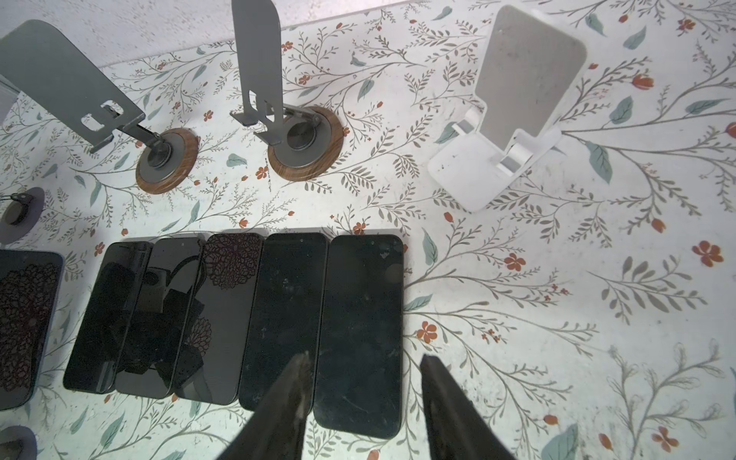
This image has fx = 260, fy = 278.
Give the horizontal offset in the image from the fingertips to the phone @ x=358, y=360. Give it in m. Tell me briefly. Answer: Just about 0.004 metres to the left.
How far ahead along the tool axis is the phone @ x=358, y=360 from the TCP, in m? Tell me briefly. Answer: 0.078 metres from the fingertips.
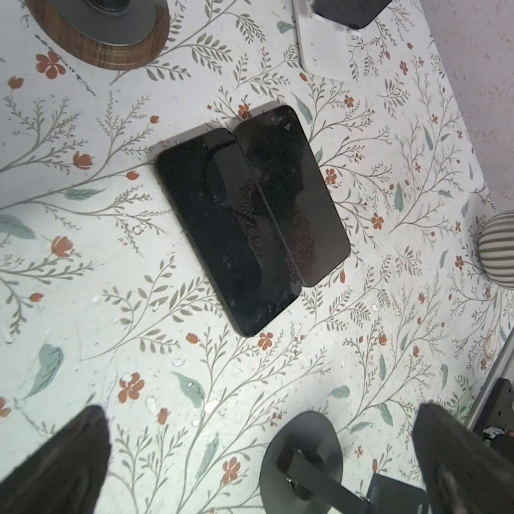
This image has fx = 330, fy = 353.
Give the horizontal offset in the image from the fingertips to the phone @ x=207, y=178. Give it in m. Tell me briefly. Answer: Just about 0.042 metres to the left.
How far ahead along the tool axis is the phone @ x=207, y=178 from the TCP, in m? Tell me briefly. Answer: 0.184 metres from the fingertips.
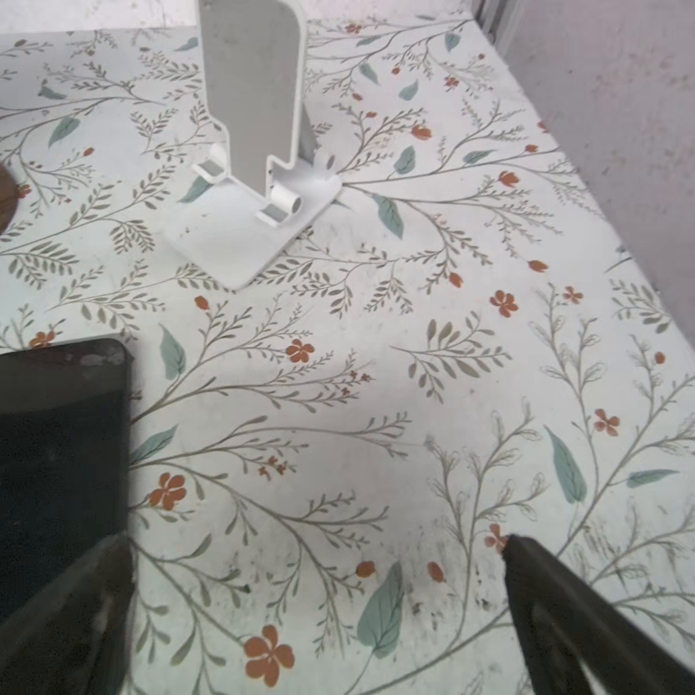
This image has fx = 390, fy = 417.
Give the horizontal offset in the image from the fingertips to the white stand @ x=271, y=177. Give it in m. Tell me briefly. Answer: Just about 0.024 metres to the left.
How far ahead along the tool axis is the white stand @ x=271, y=177 from the TCP, in m? Tell me briefly. Answer: 0.171 metres from the fingertips.
